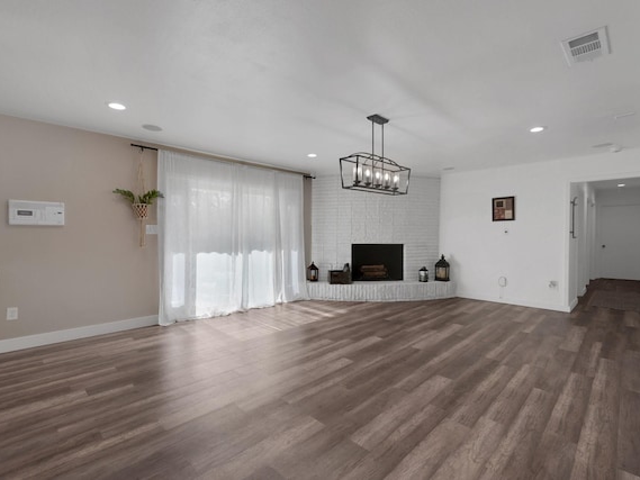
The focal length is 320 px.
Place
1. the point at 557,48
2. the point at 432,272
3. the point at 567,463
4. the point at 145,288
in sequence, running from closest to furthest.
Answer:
the point at 567,463 → the point at 557,48 → the point at 145,288 → the point at 432,272

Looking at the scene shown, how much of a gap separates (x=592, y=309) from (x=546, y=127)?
357cm

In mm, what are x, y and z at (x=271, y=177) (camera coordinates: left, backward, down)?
(868, -5686, -1117)

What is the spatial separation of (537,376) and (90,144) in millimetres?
5386

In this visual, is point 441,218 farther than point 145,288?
Yes

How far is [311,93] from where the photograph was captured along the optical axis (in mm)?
2858

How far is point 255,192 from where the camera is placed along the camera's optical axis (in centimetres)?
547

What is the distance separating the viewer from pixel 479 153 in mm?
4981

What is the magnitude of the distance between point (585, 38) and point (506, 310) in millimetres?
4319

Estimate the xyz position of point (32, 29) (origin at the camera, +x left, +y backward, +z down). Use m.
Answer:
(1.81, -1.97, -1.32)

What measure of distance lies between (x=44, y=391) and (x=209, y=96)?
2843 mm

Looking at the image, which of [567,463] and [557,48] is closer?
[567,463]

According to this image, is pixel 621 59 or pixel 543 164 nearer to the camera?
pixel 621 59

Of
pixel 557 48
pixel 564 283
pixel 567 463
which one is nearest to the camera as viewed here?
pixel 567 463

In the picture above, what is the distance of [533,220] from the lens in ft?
18.5

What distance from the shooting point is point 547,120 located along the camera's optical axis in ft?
11.7

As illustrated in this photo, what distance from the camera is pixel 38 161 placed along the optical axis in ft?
11.5

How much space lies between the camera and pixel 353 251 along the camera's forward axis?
6.61 meters

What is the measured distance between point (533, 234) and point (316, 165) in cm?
392

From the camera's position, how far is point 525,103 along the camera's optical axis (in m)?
3.12

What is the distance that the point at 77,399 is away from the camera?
242 centimetres

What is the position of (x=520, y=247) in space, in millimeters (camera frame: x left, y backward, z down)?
(-3523, -5801, 138)

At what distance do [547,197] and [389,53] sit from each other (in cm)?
466
